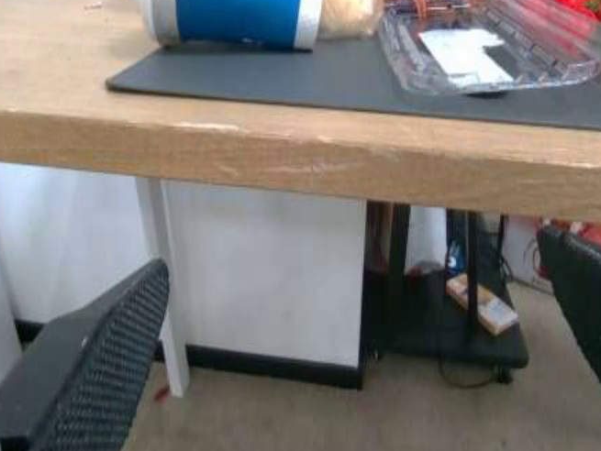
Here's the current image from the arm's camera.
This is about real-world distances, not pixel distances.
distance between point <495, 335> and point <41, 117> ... 1120 mm
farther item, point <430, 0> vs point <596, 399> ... point <596, 399>
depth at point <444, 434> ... 1003 mm
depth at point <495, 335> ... 1120 mm
